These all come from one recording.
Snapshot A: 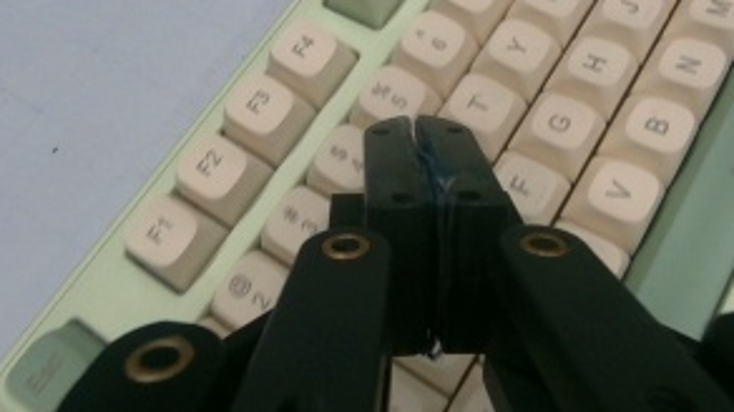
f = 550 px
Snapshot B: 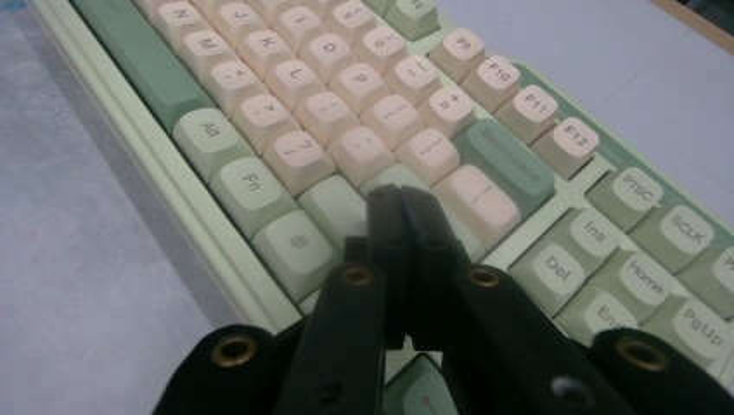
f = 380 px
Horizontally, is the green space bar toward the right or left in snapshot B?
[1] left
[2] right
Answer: [1]
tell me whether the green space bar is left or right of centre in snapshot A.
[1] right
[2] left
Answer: [1]
